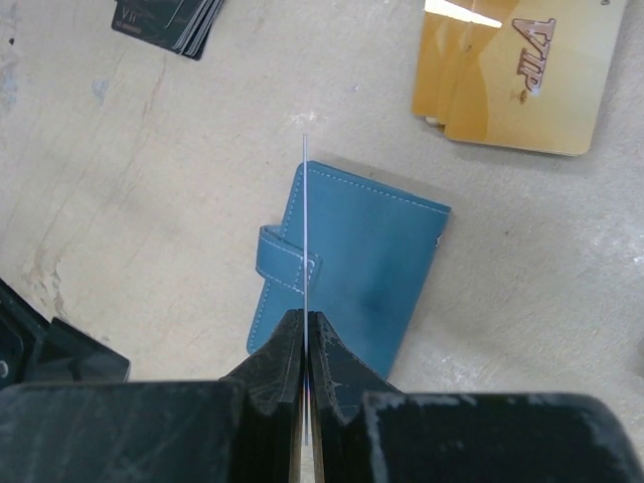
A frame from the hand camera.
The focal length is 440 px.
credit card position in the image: (305, 200)
